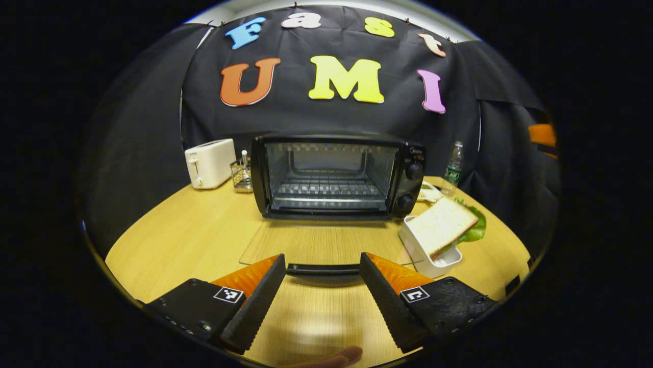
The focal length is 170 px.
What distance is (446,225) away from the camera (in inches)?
8.22

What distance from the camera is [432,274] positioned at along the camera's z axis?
170 millimetres

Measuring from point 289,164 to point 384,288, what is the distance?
1.522 feet

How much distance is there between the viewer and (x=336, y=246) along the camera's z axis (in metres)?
0.272

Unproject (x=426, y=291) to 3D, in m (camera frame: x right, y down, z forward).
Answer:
(0.057, 0.066, 0.059)

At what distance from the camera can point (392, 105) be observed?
59.4 centimetres

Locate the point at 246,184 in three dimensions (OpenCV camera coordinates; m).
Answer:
(-0.234, -0.009, 0.452)

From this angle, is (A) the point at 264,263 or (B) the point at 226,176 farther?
(B) the point at 226,176

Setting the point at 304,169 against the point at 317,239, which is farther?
the point at 304,169

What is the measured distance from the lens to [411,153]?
0.265m

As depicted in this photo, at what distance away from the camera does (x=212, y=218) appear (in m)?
0.322

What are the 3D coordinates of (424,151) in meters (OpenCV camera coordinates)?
(0.191, -0.079, 0.263)

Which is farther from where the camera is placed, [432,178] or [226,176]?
[432,178]

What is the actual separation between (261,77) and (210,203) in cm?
62.0

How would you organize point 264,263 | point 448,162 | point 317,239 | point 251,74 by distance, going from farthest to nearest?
point 251,74
point 448,162
point 317,239
point 264,263

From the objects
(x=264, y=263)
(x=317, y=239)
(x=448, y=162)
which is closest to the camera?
(x=264, y=263)

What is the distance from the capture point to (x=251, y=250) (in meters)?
0.249

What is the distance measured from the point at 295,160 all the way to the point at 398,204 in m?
0.344

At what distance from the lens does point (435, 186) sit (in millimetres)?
532

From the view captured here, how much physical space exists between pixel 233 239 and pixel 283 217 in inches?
4.69

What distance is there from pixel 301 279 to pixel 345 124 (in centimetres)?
63.3

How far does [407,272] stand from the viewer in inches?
3.68

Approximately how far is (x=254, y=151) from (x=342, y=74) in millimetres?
590
